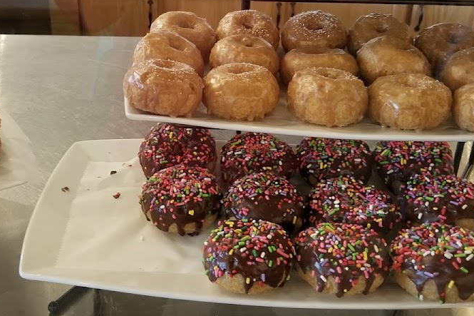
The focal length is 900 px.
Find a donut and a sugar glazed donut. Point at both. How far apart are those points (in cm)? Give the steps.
Donut: pixel (443, 262), depth: about 76.3 cm
Sugar glazed donut: pixel (162, 87), depth: about 80.1 cm
Difference in the image plane: about 28.2 cm
Depth difference = 80.1 - 76.3 = 3.8 cm
Straight-line distance = sqrt(difference in the image plane^2 + depth difference^2) = sqrt(28.2^2 + 3.8^2) = 28.5 cm
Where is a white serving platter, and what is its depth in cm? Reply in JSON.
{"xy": [149, 252], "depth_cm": 84.0}
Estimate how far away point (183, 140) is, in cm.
95.4
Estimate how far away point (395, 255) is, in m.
0.79
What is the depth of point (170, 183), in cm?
87.2
